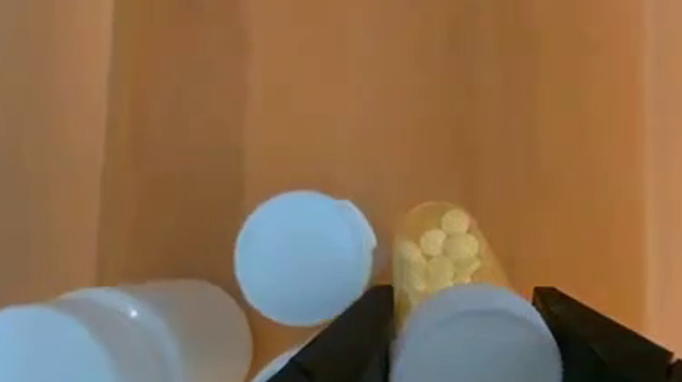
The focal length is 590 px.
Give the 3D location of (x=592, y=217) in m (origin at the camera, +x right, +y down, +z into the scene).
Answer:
(0.074, 0.008, 0.164)

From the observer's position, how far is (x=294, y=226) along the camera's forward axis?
0.12 m

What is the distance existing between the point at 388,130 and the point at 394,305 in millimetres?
88

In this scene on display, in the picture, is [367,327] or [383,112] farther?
[383,112]

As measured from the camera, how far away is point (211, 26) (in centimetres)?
19.1

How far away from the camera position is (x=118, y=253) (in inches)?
7.35

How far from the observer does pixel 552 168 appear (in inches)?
6.61

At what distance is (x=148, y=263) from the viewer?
18.5 cm

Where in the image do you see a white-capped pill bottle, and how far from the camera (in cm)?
(477, 368), 8.1 cm

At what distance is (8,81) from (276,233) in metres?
0.13

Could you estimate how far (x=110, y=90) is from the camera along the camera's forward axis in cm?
19.4

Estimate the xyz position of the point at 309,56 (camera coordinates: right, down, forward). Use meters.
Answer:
(-0.009, -0.041, 0.184)

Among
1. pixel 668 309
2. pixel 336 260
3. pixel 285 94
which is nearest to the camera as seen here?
pixel 336 260

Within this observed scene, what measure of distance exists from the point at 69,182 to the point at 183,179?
3.6 centimetres

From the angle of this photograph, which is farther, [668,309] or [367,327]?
[668,309]

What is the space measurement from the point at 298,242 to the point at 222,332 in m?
0.06

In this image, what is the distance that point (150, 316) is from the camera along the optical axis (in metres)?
0.13

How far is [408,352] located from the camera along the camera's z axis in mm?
82
